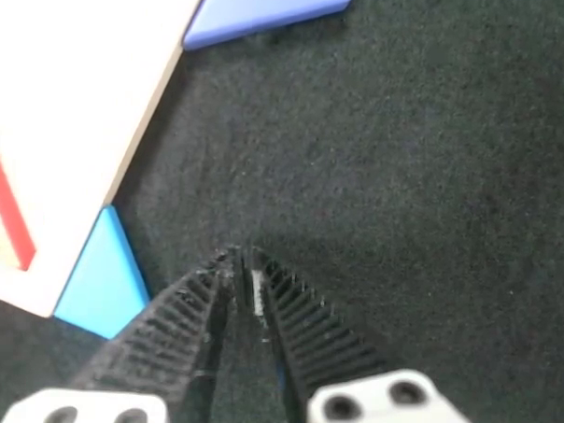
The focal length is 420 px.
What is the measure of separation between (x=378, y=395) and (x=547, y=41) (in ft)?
0.40

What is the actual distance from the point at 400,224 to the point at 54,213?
4.06 inches

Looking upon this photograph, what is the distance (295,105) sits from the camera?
12.9 centimetres

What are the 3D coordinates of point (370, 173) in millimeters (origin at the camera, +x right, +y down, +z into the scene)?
(28, -12, 133)

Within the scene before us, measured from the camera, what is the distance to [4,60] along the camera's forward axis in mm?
115

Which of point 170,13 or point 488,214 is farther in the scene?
point 488,214

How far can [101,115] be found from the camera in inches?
4.64

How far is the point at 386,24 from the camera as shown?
12.9cm

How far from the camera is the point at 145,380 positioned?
0.08m

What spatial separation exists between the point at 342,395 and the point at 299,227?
6.4 cm

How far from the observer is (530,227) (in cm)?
13.9

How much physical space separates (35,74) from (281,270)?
0.09 meters

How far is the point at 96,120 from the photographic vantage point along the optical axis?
0.12 m

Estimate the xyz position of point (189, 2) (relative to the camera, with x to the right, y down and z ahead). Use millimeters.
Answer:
(-25, -57, 115)

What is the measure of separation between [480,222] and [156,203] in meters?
0.10

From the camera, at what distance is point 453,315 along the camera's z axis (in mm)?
140

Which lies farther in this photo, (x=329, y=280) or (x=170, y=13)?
(x=329, y=280)

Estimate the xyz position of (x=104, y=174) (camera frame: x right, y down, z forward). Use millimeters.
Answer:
(-50, -11, 119)

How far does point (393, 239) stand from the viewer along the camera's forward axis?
0.14 m
